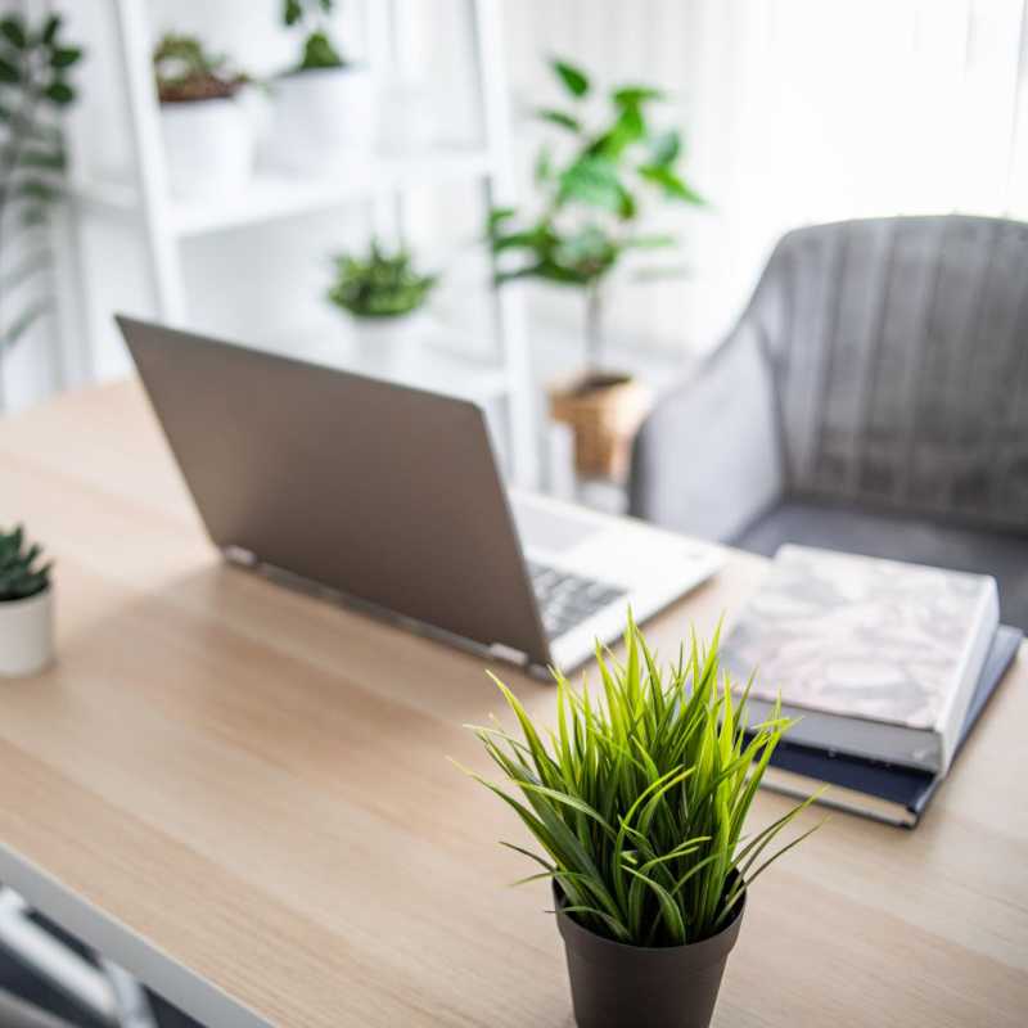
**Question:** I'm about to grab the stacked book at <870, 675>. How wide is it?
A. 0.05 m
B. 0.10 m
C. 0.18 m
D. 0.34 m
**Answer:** C

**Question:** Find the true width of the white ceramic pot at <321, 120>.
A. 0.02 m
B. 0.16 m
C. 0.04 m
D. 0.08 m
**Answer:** B

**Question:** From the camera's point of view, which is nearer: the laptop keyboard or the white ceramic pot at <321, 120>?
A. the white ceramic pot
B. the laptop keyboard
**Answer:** B

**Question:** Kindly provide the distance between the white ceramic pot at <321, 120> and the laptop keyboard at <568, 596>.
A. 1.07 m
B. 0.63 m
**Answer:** A

